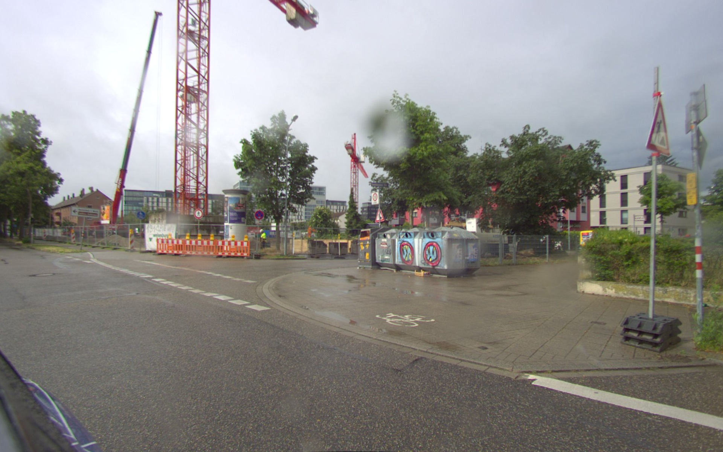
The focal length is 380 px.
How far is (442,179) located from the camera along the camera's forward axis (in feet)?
55.7

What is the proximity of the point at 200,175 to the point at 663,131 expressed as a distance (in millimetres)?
31925

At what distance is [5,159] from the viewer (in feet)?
159

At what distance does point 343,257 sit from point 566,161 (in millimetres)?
15502

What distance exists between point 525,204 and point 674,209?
55.9 ft

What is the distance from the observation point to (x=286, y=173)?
2454 centimetres

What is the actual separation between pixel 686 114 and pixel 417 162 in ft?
38.4

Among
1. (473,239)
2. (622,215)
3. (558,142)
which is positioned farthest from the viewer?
(622,215)

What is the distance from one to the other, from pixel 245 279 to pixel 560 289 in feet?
29.5

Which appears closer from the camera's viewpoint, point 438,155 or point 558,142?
point 438,155

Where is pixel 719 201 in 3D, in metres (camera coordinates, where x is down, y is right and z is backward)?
(-2.16, 34.87, -36.06)

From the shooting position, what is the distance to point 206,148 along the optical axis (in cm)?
3185

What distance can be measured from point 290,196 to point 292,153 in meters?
2.96

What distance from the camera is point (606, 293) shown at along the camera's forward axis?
27.3 feet

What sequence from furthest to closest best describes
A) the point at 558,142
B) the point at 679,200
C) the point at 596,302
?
1. the point at 679,200
2. the point at 558,142
3. the point at 596,302

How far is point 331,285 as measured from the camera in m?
10.5

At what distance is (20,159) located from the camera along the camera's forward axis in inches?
1700

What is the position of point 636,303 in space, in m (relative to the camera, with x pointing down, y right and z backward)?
(1.58, 5.77, -7.73)

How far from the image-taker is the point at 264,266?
17674 mm

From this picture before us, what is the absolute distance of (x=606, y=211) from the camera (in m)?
66.1

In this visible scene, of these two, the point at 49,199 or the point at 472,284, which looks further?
the point at 49,199

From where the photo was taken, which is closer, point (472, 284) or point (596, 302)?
point (596, 302)

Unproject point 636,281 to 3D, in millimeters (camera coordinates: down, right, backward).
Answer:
(1212, 6132, -8192)
